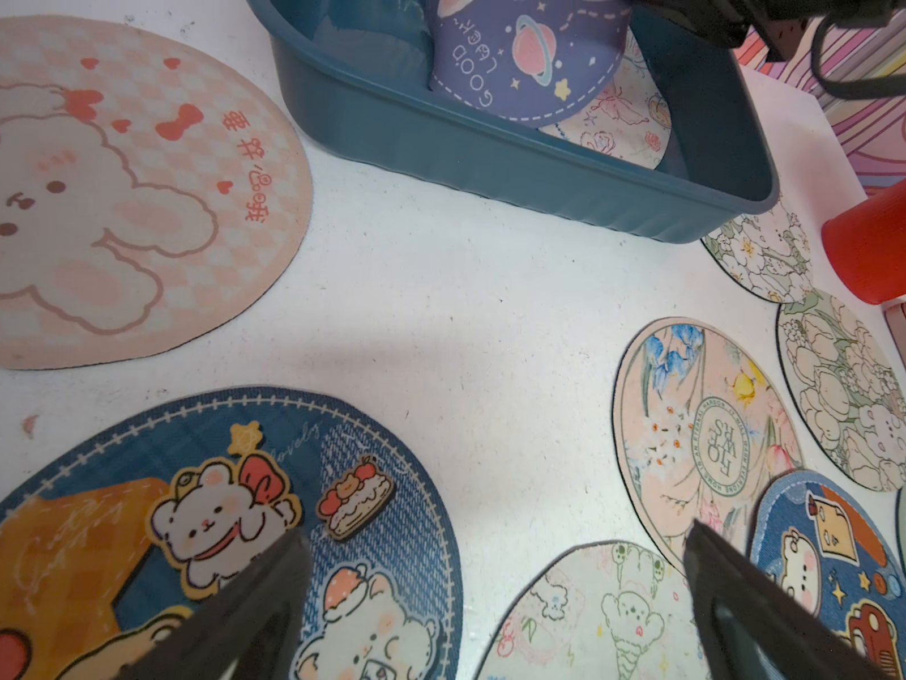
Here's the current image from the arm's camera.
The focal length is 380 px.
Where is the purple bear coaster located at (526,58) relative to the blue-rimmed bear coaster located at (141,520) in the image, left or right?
right

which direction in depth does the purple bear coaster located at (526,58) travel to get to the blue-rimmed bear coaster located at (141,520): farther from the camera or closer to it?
closer

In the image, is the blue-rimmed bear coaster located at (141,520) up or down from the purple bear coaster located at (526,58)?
down

